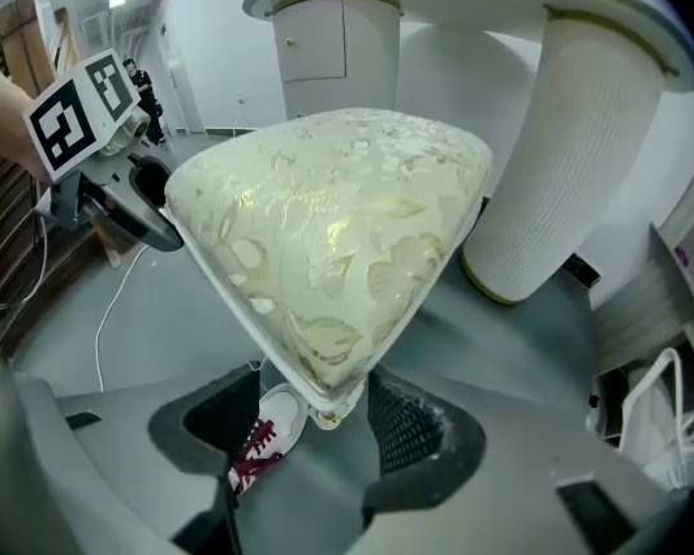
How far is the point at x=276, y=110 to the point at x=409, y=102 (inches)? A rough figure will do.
My estimate is 38 in.

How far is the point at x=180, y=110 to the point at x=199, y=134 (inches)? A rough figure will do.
My estimate is 33 in.

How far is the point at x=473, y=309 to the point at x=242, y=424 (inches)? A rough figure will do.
My estimate is 26 in.

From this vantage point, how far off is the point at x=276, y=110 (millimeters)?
The depth is 1094 mm.

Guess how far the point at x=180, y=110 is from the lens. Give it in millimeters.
Close to 1789 mm.

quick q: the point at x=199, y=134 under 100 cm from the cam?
No.

